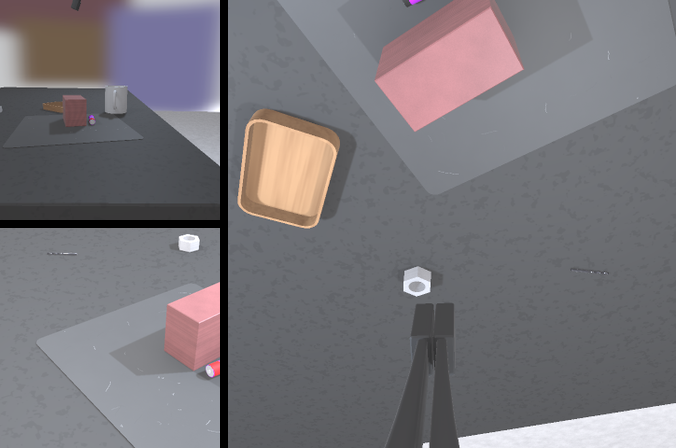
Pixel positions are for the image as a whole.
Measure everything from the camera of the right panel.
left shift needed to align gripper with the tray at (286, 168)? yes
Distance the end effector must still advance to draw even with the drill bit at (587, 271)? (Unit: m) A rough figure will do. 0.36 m
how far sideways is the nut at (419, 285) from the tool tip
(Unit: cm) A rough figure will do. 4 cm left
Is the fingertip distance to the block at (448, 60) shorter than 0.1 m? no
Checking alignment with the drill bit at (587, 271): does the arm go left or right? right
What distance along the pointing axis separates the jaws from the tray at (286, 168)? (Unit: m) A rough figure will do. 0.29 m
